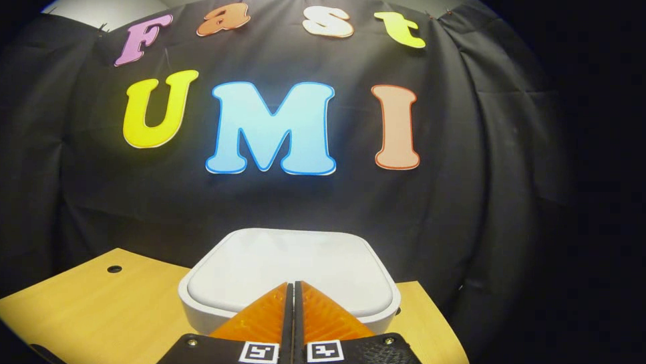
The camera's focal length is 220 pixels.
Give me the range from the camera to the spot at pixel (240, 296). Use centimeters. Roughly 14.0 cm.
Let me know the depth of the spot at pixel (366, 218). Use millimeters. Roughly 620 mm.
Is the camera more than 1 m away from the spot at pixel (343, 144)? No.
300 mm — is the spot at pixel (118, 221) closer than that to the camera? No.
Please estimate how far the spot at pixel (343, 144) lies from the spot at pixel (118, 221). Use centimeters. Roughly 82.0 cm.
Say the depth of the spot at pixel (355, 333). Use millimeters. Roughly 80 mm.
